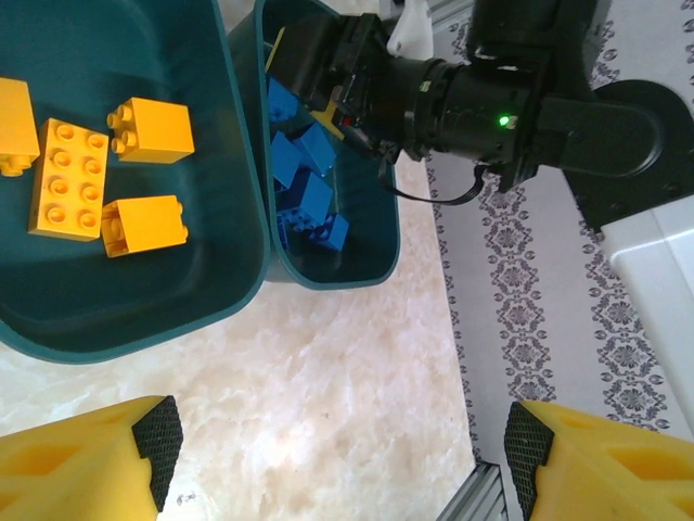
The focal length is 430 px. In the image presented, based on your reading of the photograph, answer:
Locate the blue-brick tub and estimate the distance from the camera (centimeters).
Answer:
(369,272), 40.3 centimeters

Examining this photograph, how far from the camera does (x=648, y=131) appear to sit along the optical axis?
0.634 ft

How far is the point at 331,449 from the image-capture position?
411 millimetres

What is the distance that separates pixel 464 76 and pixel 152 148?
19.8cm

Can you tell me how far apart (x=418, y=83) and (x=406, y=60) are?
0.028m

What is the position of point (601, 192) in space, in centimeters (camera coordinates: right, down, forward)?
(13.6, -3.7, 21.9)

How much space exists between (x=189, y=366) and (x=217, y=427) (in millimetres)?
53

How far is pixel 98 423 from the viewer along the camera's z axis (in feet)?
0.249

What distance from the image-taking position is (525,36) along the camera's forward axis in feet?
0.751

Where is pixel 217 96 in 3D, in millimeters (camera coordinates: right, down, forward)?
(-83, -114, 289)

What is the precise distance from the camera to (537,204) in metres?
0.605

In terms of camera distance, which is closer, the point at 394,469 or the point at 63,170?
the point at 63,170

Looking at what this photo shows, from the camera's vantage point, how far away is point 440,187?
2.269 feet

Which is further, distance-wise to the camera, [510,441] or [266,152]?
[266,152]

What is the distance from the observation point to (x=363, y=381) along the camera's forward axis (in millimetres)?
458

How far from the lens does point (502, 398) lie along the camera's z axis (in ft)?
2.229

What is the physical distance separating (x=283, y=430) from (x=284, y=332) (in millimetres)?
84

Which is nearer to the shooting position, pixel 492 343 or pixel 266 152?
pixel 266 152
